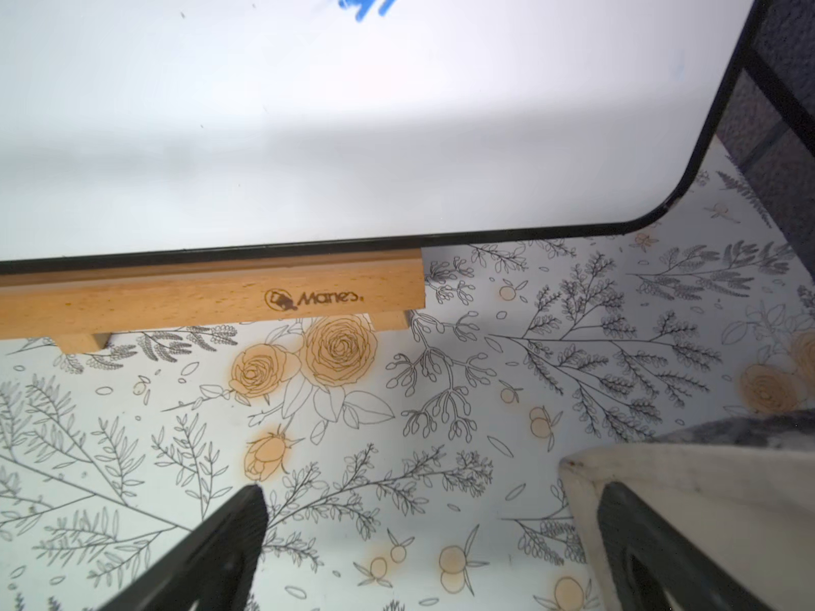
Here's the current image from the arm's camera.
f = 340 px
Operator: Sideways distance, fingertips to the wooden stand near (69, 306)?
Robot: left 0.135m
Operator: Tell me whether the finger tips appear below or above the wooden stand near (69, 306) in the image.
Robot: below
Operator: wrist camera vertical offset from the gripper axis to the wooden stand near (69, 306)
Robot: up 0.032m
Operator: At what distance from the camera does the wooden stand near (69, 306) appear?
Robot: 0.127m
